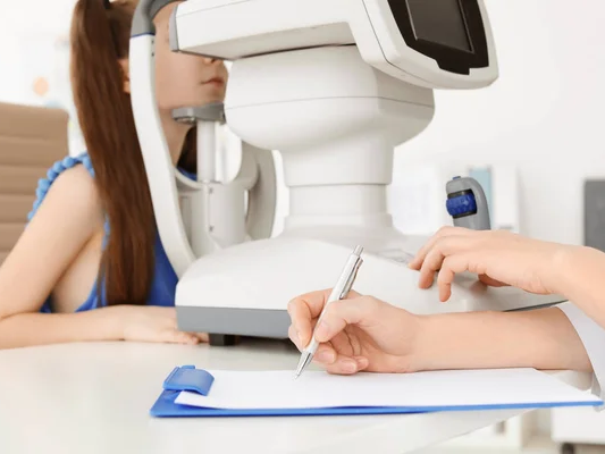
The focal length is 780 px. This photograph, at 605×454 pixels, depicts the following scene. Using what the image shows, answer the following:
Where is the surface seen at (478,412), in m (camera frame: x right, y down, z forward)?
(0.11, 0.12, 0.50)

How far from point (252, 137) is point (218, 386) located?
0.38m

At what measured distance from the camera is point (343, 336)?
0.64 m

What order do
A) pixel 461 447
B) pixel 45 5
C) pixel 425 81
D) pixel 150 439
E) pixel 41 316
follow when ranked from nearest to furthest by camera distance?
pixel 150 439 < pixel 425 81 < pixel 41 316 < pixel 461 447 < pixel 45 5

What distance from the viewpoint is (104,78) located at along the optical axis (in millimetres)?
1127

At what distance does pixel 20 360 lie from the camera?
0.76 meters

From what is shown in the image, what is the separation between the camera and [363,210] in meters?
0.88

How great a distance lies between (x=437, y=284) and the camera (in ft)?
2.45

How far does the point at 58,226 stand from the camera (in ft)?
3.57

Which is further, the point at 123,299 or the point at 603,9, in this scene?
the point at 603,9

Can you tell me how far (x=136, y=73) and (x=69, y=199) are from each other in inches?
9.2

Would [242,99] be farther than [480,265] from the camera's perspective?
Yes

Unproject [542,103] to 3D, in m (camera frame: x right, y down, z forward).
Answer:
(0.87, -0.45, 2.84)

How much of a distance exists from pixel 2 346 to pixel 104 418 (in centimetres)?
63

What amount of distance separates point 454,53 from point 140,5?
39 cm

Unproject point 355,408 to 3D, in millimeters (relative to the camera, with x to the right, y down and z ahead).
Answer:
(34, 117, 504)

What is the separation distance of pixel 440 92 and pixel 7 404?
8.68ft

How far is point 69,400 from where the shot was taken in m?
0.56

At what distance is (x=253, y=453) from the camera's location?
1.39 ft

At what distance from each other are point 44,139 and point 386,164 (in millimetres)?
933

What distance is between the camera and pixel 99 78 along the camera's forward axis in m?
1.12

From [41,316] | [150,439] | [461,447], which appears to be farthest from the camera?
[461,447]

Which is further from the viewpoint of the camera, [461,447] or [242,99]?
[461,447]
